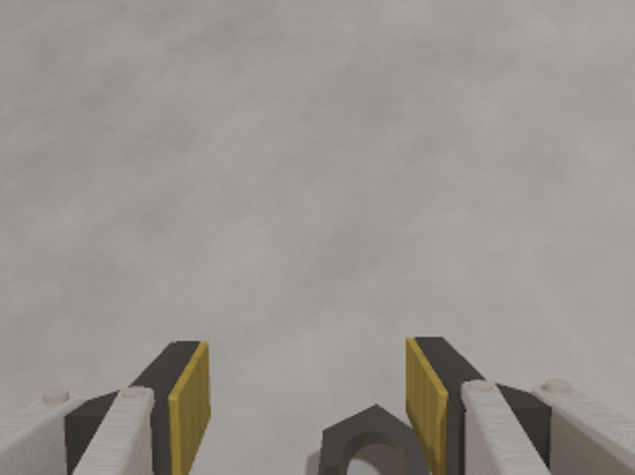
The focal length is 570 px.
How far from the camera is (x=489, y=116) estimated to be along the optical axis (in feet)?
0.983

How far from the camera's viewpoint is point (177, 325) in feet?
0.890

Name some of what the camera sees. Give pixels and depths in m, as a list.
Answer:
- nut [339, 461]: 0.208 m

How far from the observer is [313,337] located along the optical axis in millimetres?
254

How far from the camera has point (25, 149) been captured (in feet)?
1.180

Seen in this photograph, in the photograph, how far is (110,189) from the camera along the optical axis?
12.84 inches

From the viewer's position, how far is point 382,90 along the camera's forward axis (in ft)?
1.066
